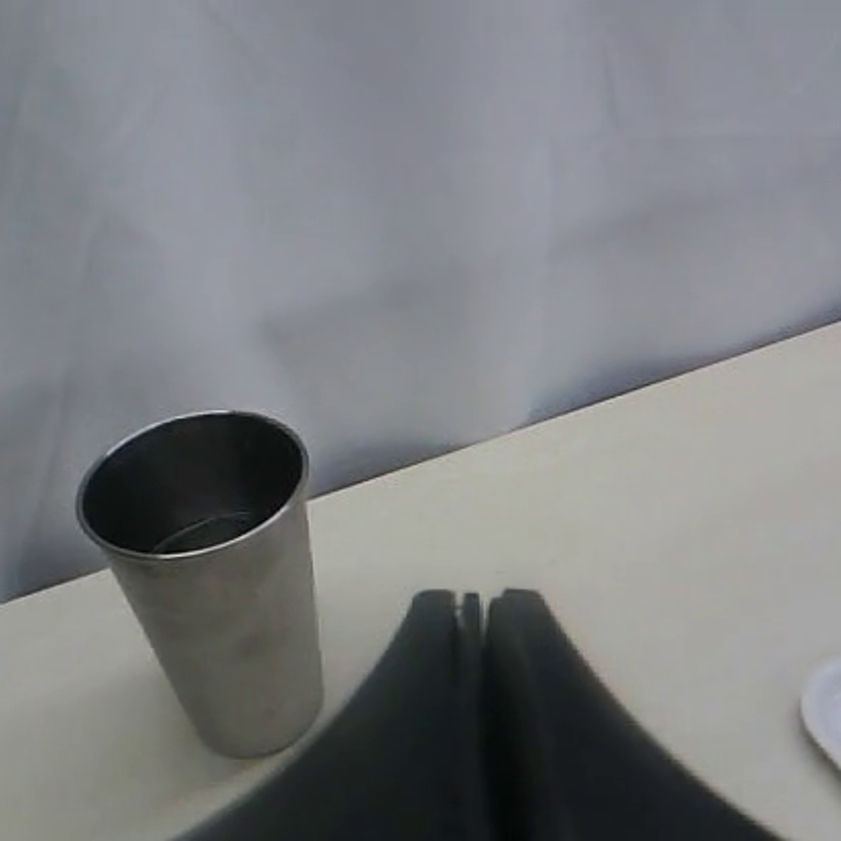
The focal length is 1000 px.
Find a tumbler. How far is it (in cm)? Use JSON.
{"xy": [214, 575], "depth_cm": 38.0}
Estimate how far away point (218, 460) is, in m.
0.448
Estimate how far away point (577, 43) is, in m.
0.529
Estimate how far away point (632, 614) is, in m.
0.526
